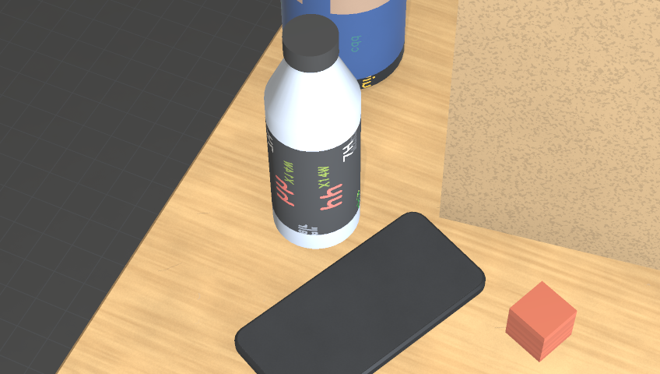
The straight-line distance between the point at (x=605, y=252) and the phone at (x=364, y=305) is 14.9cm.
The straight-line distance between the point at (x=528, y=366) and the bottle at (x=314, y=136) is 18.2cm.
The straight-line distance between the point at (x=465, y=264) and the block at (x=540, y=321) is 6.6cm.
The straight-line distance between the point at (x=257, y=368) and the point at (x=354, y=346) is 5.7cm.
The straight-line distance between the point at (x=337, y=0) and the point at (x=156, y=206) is 93.6cm.
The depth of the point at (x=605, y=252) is 84.3cm.
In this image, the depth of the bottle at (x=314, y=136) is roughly 76.4cm.
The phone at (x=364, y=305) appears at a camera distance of 82.0cm.
